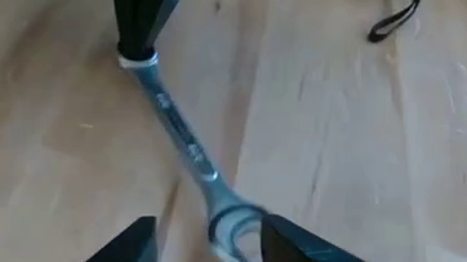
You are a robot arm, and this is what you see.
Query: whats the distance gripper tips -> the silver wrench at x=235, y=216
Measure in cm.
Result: 7.2 centimeters
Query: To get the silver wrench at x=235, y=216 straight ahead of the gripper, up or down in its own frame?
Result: down
